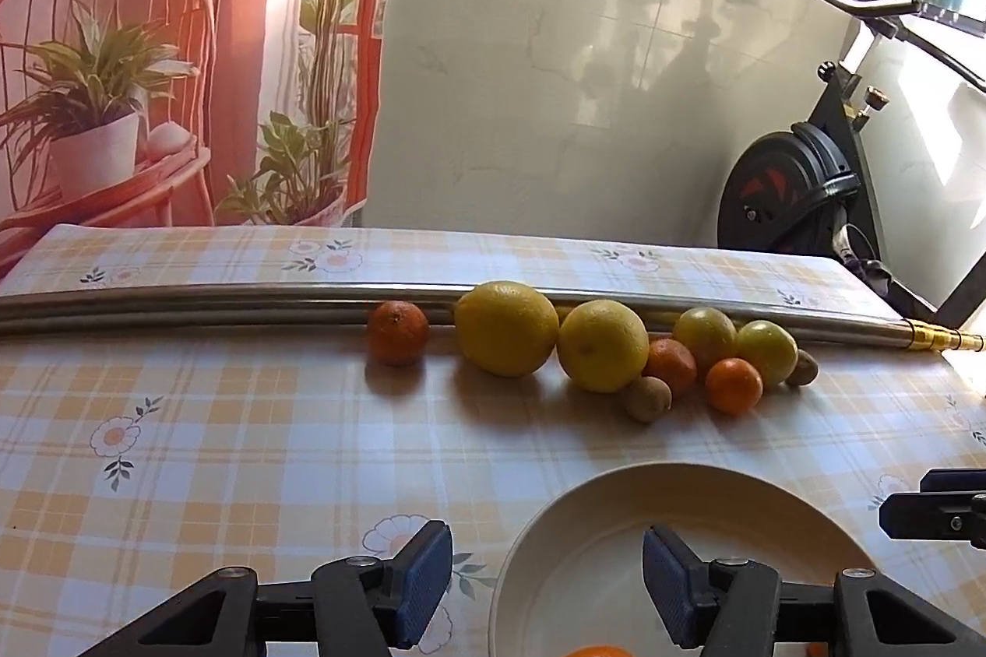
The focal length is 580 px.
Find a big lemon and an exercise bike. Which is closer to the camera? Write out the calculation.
Big lemon: pixel (505, 322), depth ≈ 32.6 cm
Exercise bike: pixel (799, 192), depth ≈ 118.3 cm
Depths: 32.6 < 118.3
Closer to the camera: big lemon
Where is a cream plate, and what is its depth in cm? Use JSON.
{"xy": [570, 589], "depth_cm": 23.9}
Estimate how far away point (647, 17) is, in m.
1.212
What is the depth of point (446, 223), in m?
1.455
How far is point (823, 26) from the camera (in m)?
1.271
